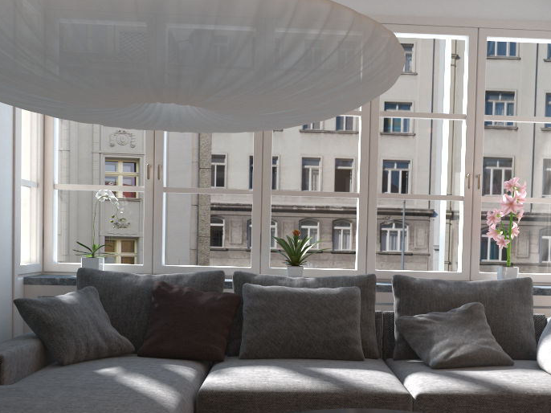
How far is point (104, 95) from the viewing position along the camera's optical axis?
201cm

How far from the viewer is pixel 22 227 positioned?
1326 inches

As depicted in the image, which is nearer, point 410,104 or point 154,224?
point 154,224

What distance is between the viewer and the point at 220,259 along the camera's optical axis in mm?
61059

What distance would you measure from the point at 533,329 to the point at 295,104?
8.14 ft

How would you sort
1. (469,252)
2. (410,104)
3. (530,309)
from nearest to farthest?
(530,309) → (469,252) → (410,104)

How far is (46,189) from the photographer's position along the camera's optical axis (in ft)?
15.2

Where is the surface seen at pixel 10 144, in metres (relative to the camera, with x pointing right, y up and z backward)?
(-1.47, 0.34, -4.12)

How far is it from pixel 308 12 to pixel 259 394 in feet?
6.11

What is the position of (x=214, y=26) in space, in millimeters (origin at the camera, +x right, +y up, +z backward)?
(-137, 404, -1660)

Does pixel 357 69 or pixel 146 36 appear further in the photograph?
pixel 357 69

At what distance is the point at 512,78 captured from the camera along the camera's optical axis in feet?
173

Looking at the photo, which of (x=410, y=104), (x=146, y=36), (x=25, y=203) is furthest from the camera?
(x=410, y=104)

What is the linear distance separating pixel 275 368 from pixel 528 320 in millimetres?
1513

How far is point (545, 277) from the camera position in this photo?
15.0 feet

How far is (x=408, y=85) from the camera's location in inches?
2272

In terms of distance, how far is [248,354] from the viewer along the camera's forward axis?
3669 millimetres

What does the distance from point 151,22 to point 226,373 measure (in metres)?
2.06

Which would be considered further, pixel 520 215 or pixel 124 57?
pixel 520 215

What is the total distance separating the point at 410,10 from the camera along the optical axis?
15.3 feet

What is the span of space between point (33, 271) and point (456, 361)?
260cm

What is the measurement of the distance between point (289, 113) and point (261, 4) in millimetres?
600

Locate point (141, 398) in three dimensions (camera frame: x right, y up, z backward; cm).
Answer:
(-52, -75, -276)
